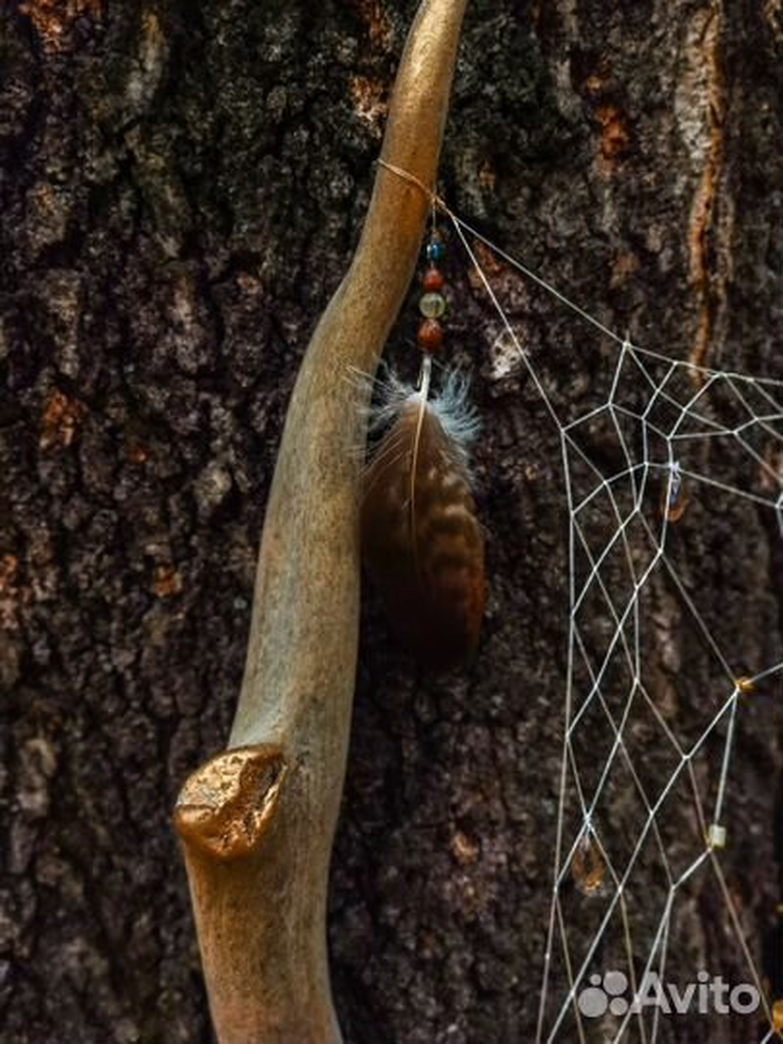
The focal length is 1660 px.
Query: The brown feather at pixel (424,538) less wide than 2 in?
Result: yes
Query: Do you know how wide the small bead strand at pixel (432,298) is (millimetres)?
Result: 7 mm
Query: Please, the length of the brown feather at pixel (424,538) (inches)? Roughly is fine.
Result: 3 in
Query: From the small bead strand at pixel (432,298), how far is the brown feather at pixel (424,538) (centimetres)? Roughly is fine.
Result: 6 cm
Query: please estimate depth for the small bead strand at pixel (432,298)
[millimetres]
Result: 433 mm
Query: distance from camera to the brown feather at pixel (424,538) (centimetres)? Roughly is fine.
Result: 43 cm
